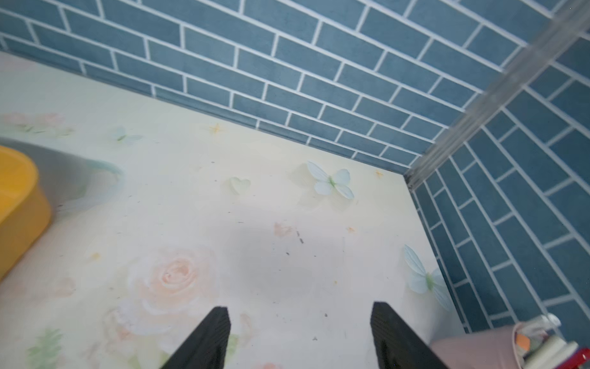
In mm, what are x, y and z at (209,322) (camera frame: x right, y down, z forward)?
(-32, 48, 79)

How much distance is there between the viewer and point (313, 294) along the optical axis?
30.4cm

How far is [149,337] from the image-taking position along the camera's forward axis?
218 millimetres

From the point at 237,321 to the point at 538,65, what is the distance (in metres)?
0.615

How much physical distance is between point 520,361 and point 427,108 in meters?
0.419

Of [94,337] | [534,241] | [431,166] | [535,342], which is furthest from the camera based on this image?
[431,166]

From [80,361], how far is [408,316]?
1.315ft

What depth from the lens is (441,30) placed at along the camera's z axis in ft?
1.235

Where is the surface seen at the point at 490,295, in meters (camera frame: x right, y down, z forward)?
(0.346, 0.183, 0.381)

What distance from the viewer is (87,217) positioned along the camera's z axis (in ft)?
0.874

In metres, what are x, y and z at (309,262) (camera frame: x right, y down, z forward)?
(0.023, 0.112, 0.333)

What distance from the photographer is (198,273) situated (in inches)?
10.61

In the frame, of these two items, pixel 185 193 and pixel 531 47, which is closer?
pixel 185 193

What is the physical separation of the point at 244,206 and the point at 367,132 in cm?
33.9

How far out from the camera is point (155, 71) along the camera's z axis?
43.6 centimetres

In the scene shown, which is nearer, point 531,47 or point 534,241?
point 534,241

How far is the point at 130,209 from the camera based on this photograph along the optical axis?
29.0cm

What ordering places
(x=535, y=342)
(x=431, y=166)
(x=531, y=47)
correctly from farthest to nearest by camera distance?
(x=431, y=166) > (x=531, y=47) > (x=535, y=342)

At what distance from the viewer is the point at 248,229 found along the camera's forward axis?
33.1cm

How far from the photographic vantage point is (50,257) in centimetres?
23.0

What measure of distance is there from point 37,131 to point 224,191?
0.279 m

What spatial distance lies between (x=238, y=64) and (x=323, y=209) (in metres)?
0.309

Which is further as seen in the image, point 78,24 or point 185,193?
point 78,24
